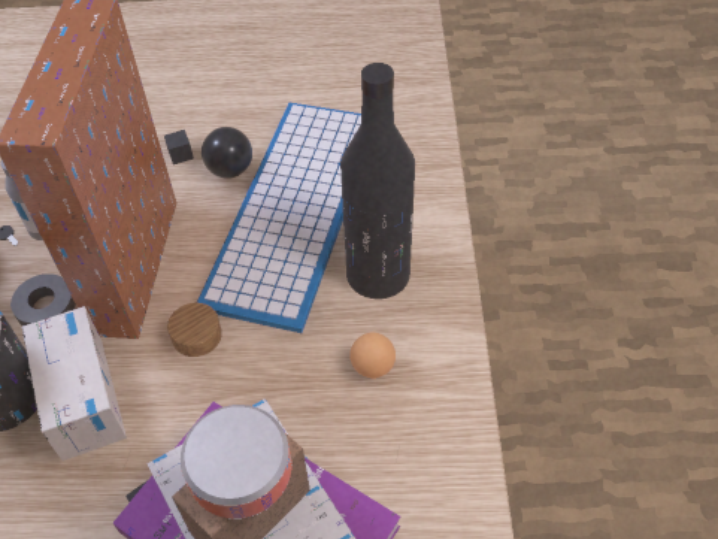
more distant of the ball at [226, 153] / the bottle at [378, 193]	The ball
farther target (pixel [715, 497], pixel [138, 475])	Pixel [715, 497]
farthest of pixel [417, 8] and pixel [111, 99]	Pixel [417, 8]
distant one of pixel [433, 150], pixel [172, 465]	Pixel [433, 150]
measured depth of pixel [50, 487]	33.1 in
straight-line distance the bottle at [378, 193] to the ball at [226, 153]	11.6 in
